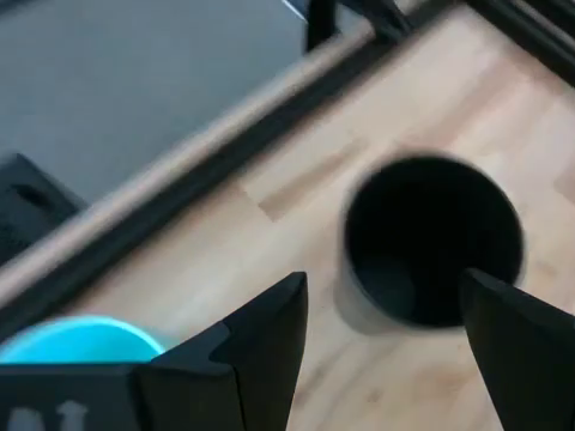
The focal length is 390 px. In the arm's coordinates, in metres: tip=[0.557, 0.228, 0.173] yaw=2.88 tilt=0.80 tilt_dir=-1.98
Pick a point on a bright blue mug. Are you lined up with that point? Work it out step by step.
Bright blue mug: at (73, 341)
Going straight down, the gripper lands at: (326, 351)
Error right in the image ≈ -0.117 m
Error up in the image ≈ -0.008 m, after correcting for the viewing angle (in raw pixels, the point is above the landing spot)
Image right, in the arm's axes = (cos(yaw), sin(yaw)) = (cos(2.88), sin(2.88)) = (-0.966, 0.259)
Image up, in the arm's axes = (-sin(yaw), cos(yaw)) = (-0.259, -0.966)
Move = error right · image right + error up · image up = -0.117 · (-0.966, 0.259) + (-0.008) · (-0.259, -0.966) = (0.115, -0.023) m
Target = tip + move = (0.557, 0.228) + (0.115, -0.023) = (0.672, 0.205) m
Length of the move = √(0.115² + (-0.023)²) = 0.117 m
Lined up (within 0.02 m)? 0.117 ≥ 0.02, so no
